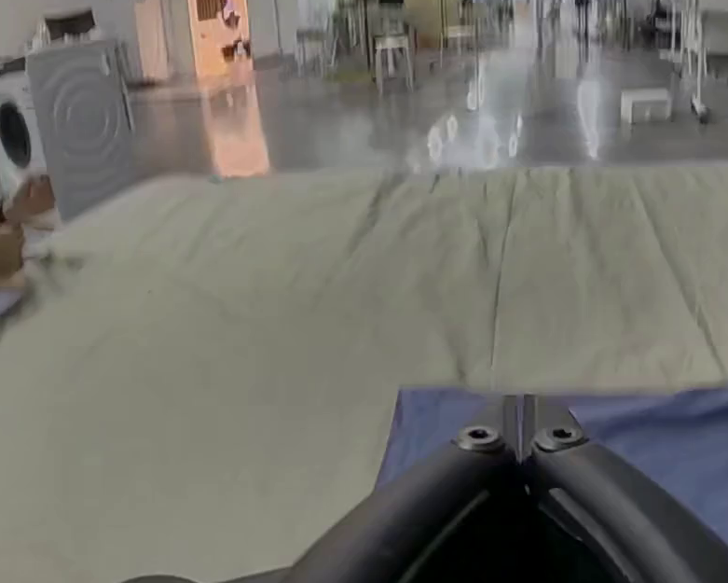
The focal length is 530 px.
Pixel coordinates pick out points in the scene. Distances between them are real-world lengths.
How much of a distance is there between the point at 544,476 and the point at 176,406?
0.486 m

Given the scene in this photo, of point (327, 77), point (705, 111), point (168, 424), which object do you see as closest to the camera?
point (168, 424)

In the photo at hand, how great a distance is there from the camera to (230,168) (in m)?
3.189

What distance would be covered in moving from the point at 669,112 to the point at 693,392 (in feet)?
10.073

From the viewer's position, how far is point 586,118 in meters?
3.062

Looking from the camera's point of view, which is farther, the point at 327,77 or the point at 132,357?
the point at 327,77

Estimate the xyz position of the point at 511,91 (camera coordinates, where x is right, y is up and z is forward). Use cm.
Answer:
(117.5, 162.8, 400.6)

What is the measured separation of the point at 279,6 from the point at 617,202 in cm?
682.6

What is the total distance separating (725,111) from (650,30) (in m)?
3.478

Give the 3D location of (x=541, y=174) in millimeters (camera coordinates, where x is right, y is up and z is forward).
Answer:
(324, 212, 921)

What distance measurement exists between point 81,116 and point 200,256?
1.986 m

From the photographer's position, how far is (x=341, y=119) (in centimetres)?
387.5

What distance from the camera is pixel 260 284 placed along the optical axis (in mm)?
705

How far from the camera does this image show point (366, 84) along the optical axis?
4.976 metres

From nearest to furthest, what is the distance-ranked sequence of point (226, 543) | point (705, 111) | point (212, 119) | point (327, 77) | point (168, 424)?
point (226, 543) < point (168, 424) < point (705, 111) < point (212, 119) < point (327, 77)

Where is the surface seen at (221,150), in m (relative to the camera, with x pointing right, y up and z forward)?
(-1.030, 0.929, 3.619)

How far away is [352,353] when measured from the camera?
0.552m

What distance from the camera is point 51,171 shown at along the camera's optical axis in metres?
2.186

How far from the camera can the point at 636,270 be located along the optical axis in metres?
0.591

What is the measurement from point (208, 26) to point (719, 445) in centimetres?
793.0

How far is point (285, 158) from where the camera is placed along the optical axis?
10.570 feet

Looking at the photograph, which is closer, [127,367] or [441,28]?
[127,367]

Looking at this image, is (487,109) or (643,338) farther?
(487,109)
